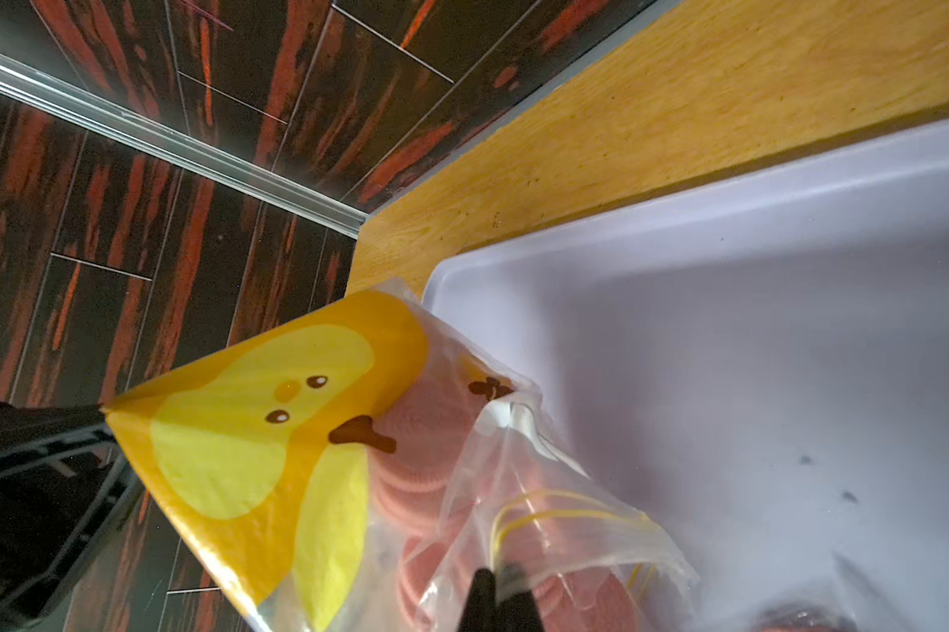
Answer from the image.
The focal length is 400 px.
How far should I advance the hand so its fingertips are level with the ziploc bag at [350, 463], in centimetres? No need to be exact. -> ~4 centimetres
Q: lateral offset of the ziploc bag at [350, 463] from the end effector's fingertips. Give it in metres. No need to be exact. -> left 0.05 metres
